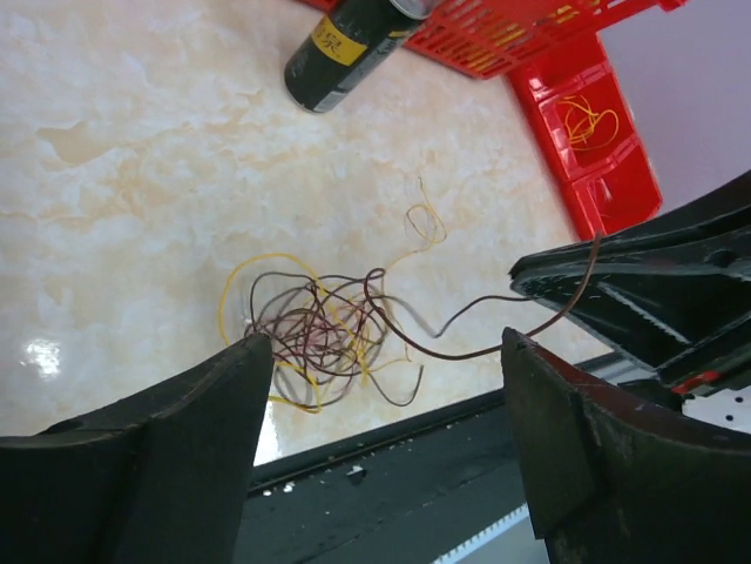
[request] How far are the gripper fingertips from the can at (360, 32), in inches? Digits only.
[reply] 10.9
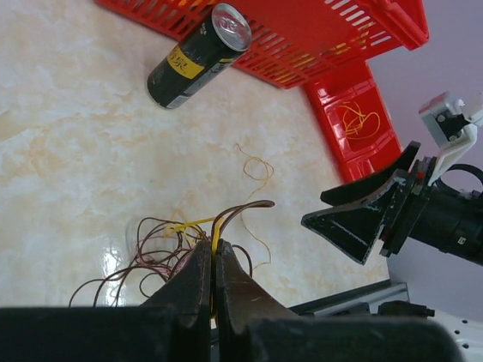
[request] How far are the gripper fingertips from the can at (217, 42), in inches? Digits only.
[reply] 10.6
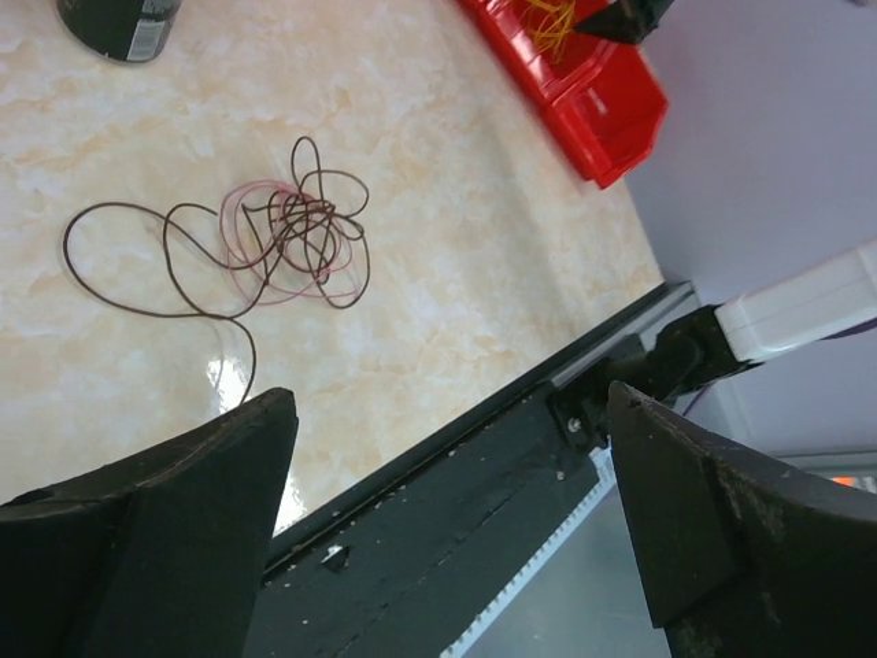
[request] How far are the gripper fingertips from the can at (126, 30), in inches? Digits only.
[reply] 11.7
